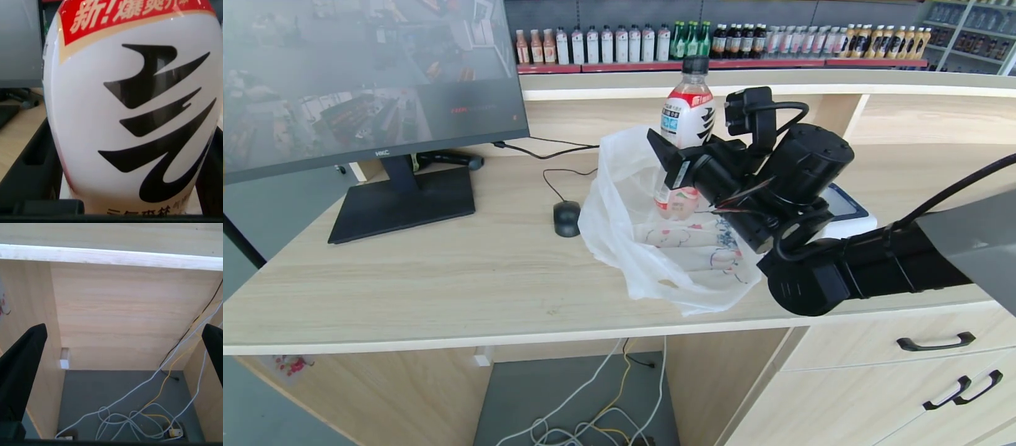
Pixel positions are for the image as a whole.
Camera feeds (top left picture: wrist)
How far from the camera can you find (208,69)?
64 millimetres

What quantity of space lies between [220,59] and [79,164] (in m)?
0.06

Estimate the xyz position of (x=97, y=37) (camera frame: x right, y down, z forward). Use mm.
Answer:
(-4, -21, 58)

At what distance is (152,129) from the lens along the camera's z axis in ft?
0.21

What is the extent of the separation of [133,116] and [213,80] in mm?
29

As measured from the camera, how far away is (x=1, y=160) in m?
0.36

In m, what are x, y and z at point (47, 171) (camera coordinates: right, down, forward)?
(-0.024, 0.023, 0.077)

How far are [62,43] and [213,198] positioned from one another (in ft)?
0.26

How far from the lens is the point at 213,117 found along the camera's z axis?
73mm

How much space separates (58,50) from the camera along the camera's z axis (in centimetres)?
6.2

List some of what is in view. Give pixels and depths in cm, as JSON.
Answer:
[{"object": "bottle", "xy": [136, 105], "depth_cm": 6.2}]

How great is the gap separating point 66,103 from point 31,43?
1.148 feet

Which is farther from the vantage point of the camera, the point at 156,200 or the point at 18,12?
the point at 18,12

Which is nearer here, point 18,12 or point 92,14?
point 92,14

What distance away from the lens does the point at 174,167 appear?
0.243 ft

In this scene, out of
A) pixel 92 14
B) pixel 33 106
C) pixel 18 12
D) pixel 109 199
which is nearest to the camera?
pixel 92 14

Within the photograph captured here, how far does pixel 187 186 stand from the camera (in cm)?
8.3

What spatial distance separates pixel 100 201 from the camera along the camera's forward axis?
0.268 ft
